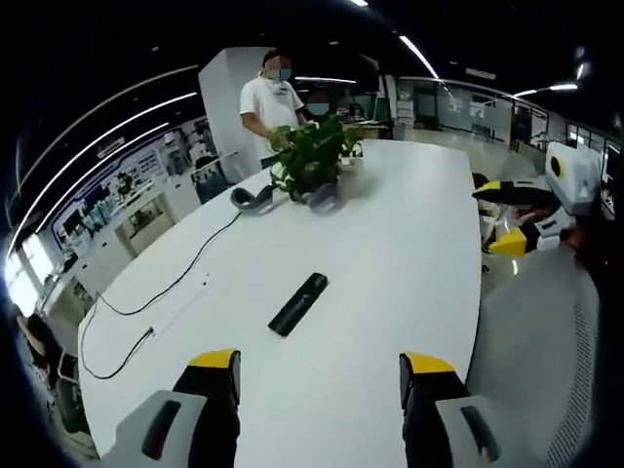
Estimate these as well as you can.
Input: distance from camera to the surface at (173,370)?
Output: 28.4 centimeters
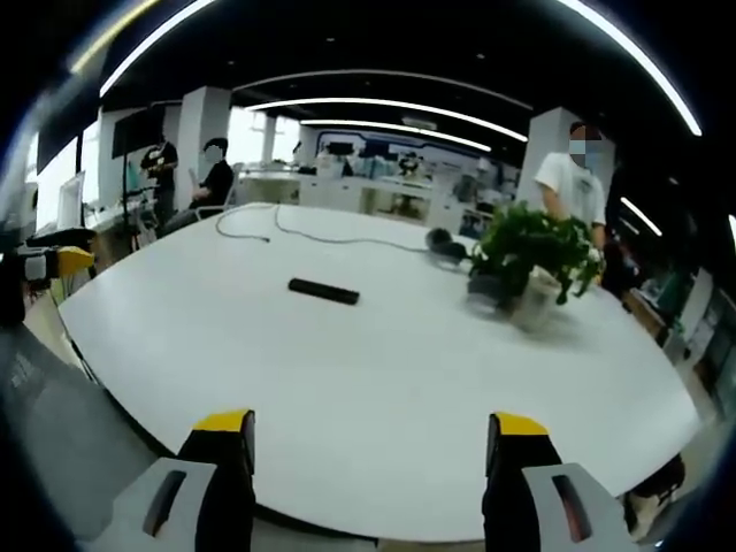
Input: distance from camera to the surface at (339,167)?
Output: 277.6 centimeters
